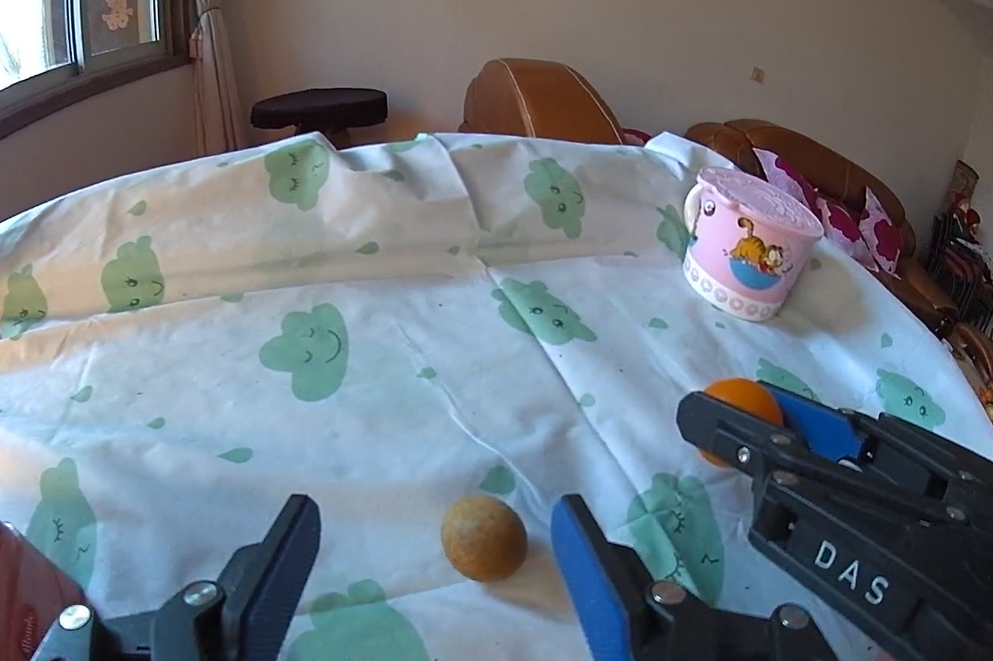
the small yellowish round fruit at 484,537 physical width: 0.025 m
